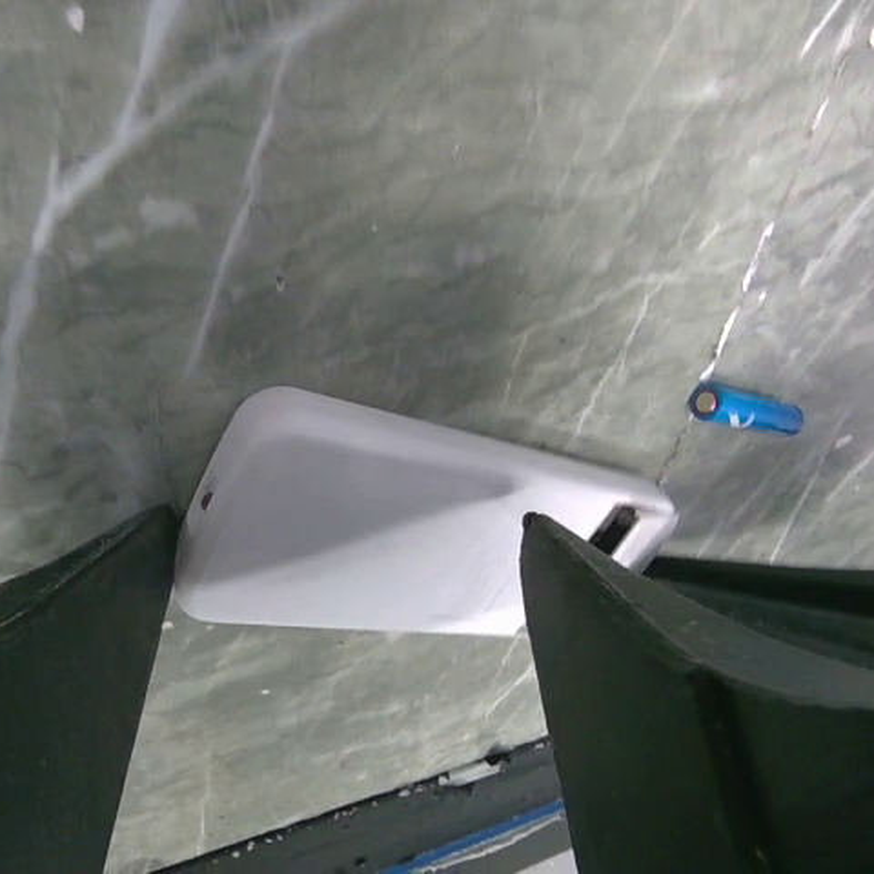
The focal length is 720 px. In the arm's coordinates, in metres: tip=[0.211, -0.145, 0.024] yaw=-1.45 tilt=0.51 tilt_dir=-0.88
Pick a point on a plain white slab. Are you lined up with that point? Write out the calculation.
Plain white slab: at (339, 514)
Going straight down, the gripper lands at: (346, 524)
Gap right in the picture ≈ -0.002 m
Gap up in the picture ≈ 0.003 m
Picture right, in the arm's axes = (cos(yaw), sin(yaw)) = (cos(-1.45), sin(-1.45)) = (0.121, -0.993)
Picture up, in the arm's axes = (-sin(yaw), cos(yaw)) = (0.993, 0.121)
Move = gap right × picture right + gap up × picture up = -0.002 × (0.121, -0.993) + 0.003 × (0.993, 0.121) = (0.003, 0.002) m
Target = tip + move = (0.211, -0.145) + (0.003, 0.002) = (0.214, -0.143) m
Distance to move = √(0.003² + 0.002²) = 0.004 m
Lined up (within 0.02 m)? 0.004 < 0.02, so yes
